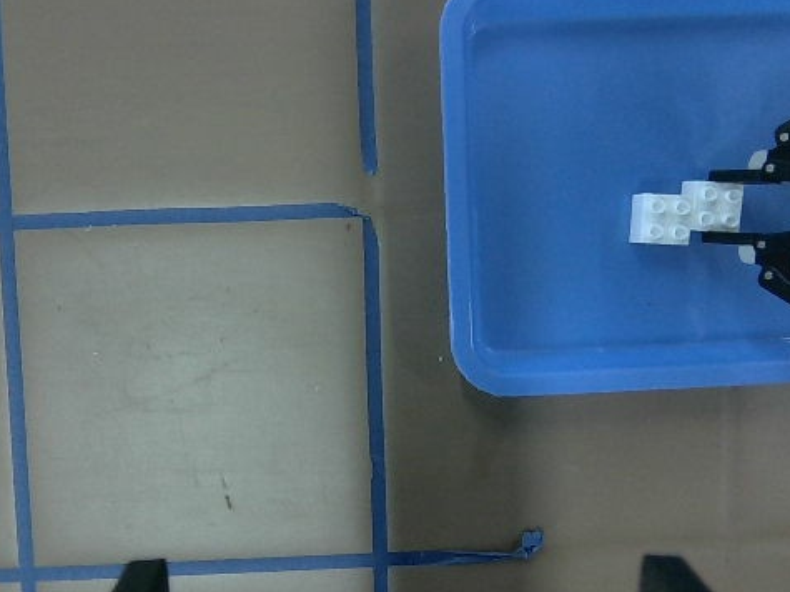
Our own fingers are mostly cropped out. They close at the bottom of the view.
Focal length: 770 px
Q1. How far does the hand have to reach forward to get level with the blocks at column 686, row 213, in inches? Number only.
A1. 13.5

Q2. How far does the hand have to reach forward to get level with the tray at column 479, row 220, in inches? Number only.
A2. 14.3

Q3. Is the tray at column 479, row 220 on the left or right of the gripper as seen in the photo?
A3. right

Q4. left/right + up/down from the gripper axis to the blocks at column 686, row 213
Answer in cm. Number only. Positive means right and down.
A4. (20.4, -7.0)

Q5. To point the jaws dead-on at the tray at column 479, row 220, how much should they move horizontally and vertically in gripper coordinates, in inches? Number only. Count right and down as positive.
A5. (3.0, -2.6)

